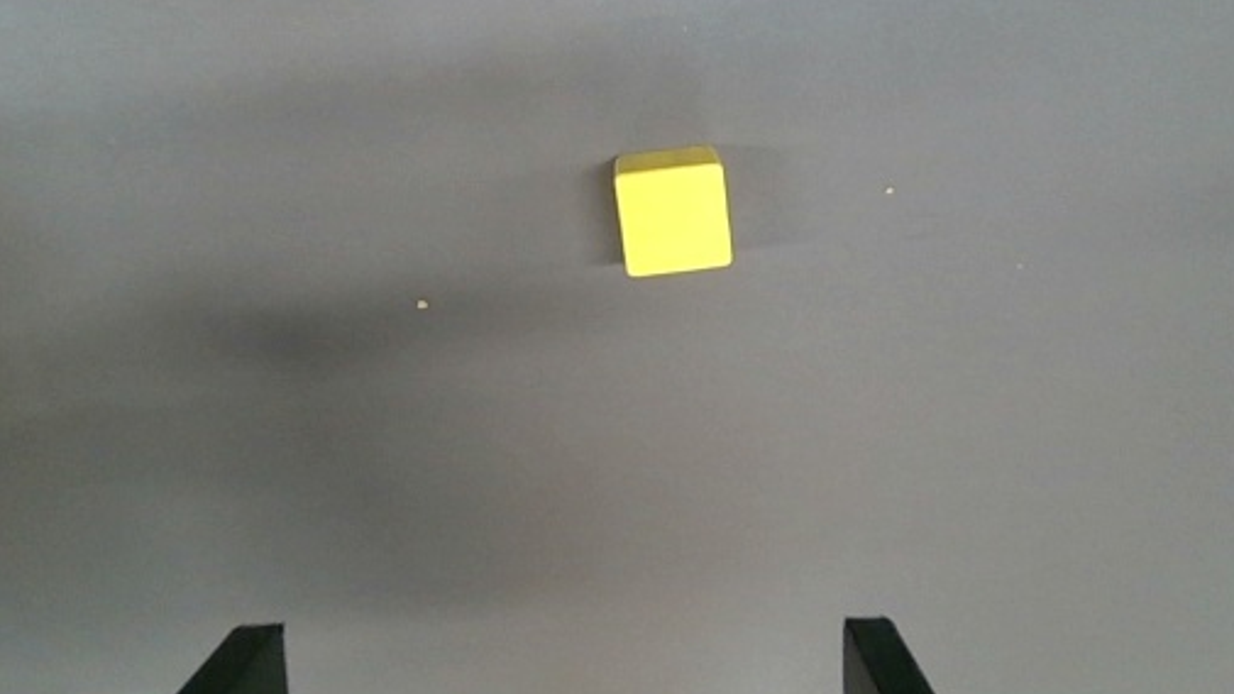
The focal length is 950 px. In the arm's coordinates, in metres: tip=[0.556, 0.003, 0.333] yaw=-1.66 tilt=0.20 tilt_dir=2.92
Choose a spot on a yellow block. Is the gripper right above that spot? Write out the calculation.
Yellow block: at (675, 218)
Spot straight below the gripper: (616, 213)
Error right in the picture ≈ 0.027 m
Error up in the picture ≈ 0.007 m
Picture right, in the arm's axes = (cos(yaw), sin(yaw)) = (cos(-1.66), sin(-1.66)) = (-0.089, -0.996)
Picture up, in the arm's axes = (-sin(yaw), cos(yaw)) = (0.996, -0.089)
Move = error right × picture right + error up × picture up = 0.027 × (-0.089, -0.996) + 0.007 × (0.996, -0.089) = (0.005, -0.028) m
Target = tip + move = (0.556, 0.003) + (0.005, -0.028) = (0.561, -0.025) m
Length of the move = √(0.005² + (-0.028)²) = 0.028 m
Lined up (within 0.02 m)? 0.028 ≥ 0.02, so no
